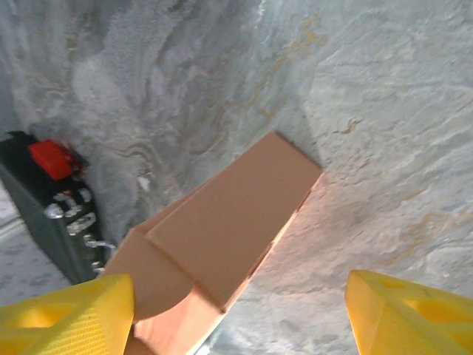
Looking at the picture, would you say the case located at (44, 214) is left or right of the box located at (229, 214)? left
compared to the box located at (229, 214), is the case located at (44, 214) closer to or farther from the camera? farther
